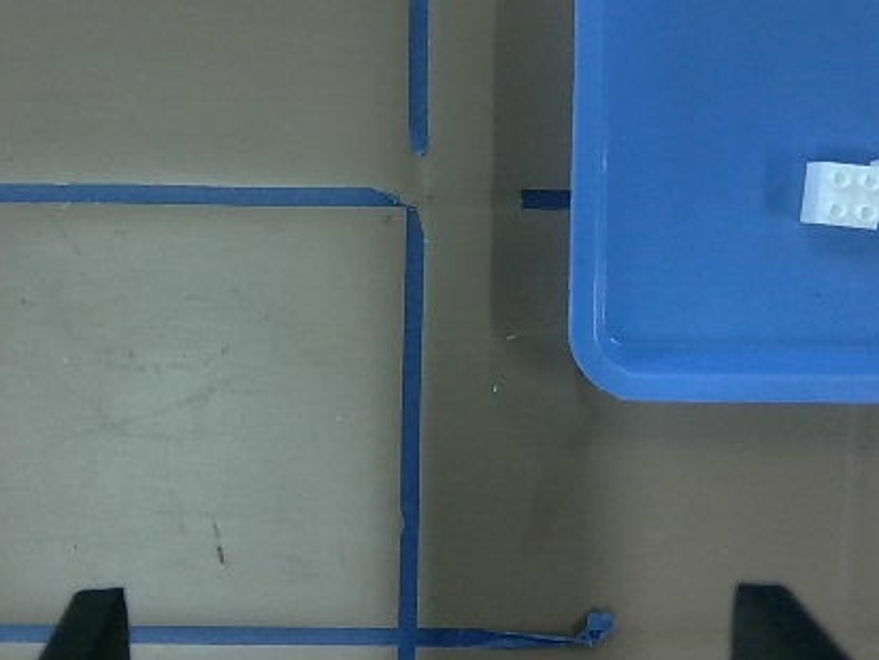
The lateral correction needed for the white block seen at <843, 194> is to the right.
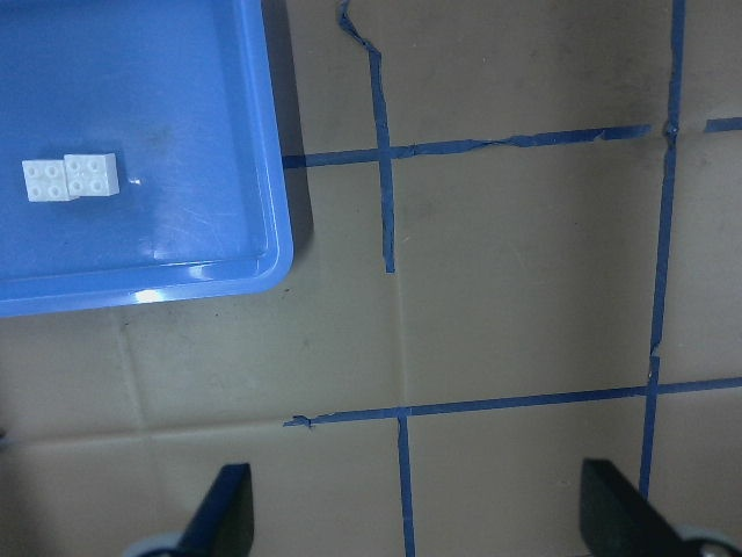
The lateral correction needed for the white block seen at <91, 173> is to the left.
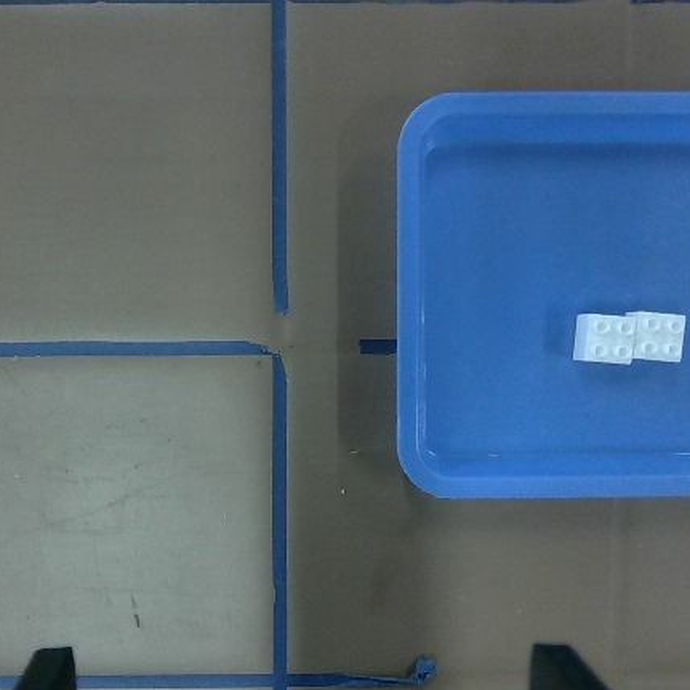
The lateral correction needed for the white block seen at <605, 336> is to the right.
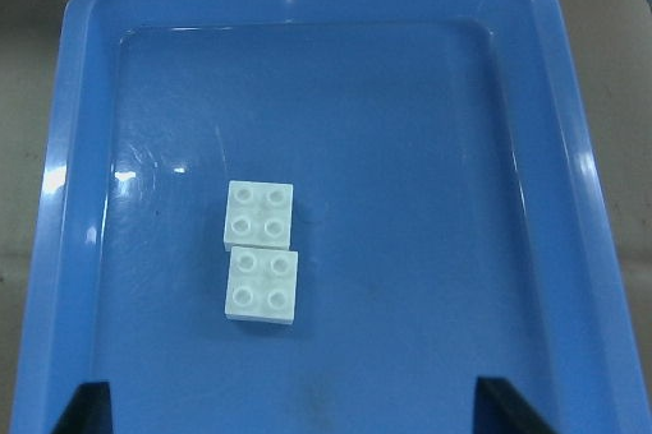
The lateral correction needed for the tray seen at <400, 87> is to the right.
